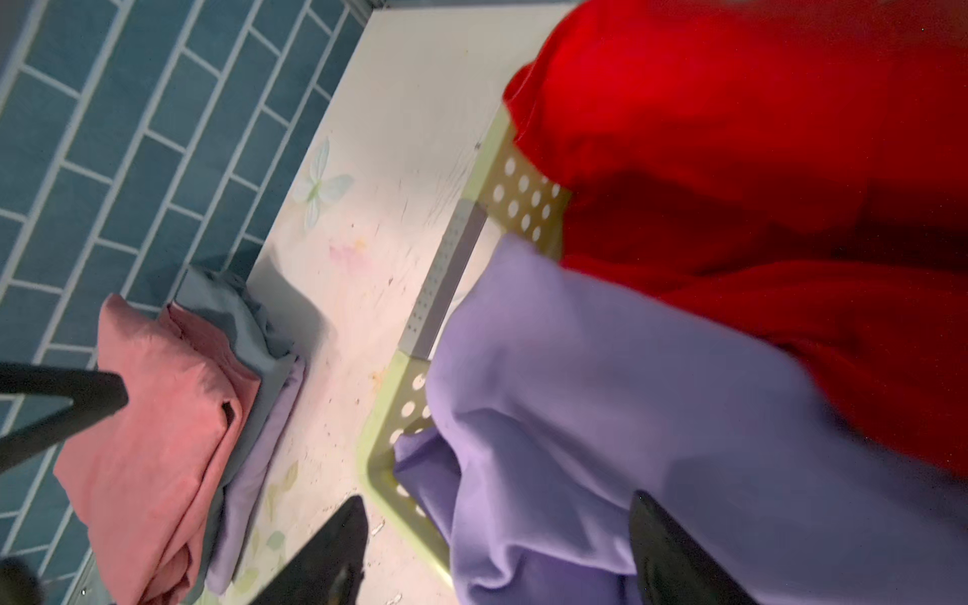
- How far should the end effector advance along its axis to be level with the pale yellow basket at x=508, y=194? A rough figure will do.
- About 13 cm
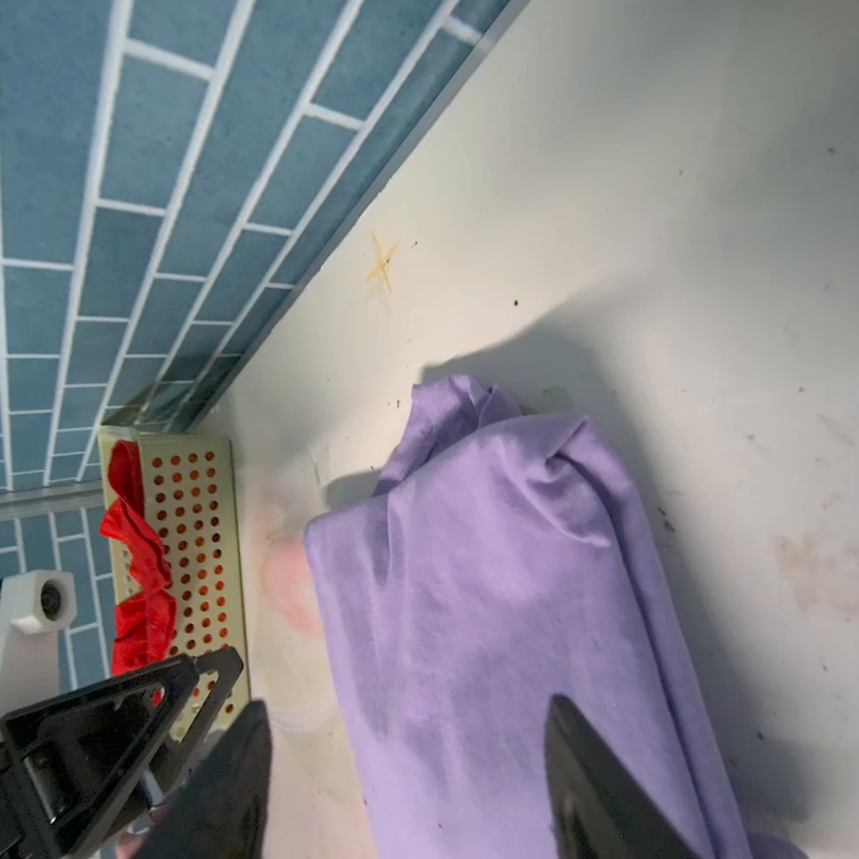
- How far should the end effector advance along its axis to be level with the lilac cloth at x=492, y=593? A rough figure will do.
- About 9 cm
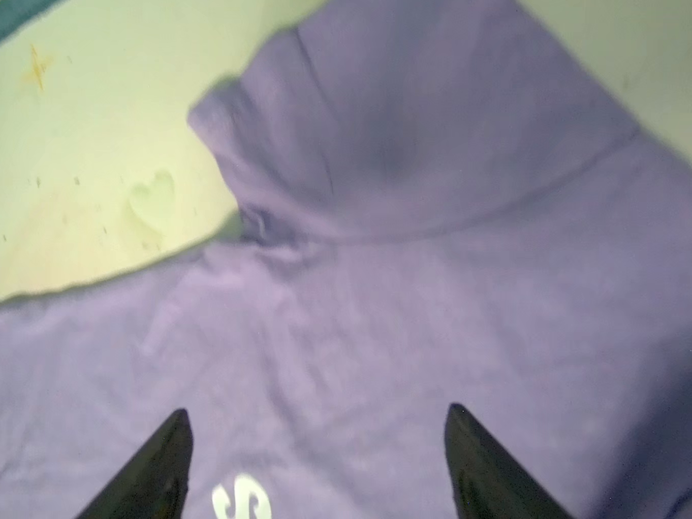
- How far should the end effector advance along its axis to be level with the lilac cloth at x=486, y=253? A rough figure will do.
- About 7 cm
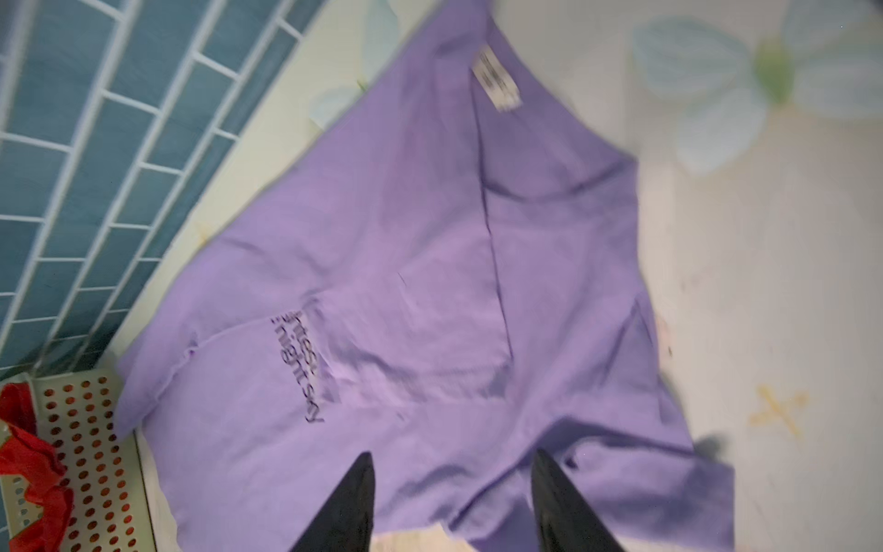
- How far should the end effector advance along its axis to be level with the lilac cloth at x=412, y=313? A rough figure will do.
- About 14 cm
